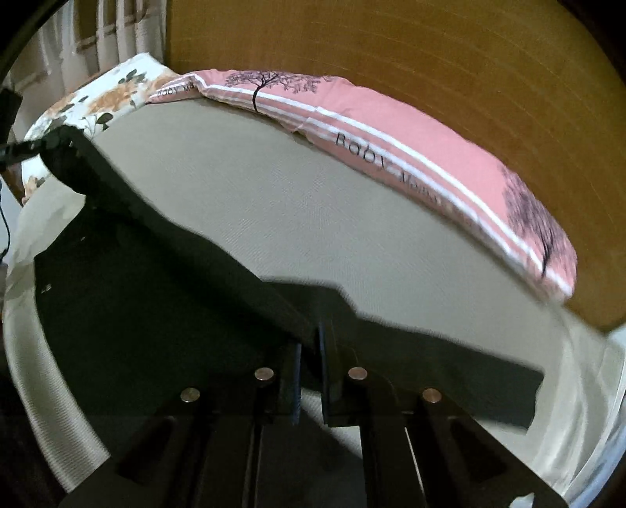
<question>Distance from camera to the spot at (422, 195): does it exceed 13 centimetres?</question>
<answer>Yes.</answer>
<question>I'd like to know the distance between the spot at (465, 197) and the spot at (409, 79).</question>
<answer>~27.9 centimetres.</answer>
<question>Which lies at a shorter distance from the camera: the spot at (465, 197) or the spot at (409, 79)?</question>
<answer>The spot at (465, 197).</answer>
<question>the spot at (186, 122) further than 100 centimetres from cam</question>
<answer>No.</answer>
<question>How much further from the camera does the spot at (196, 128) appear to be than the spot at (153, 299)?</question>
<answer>~20.1 centimetres.</answer>
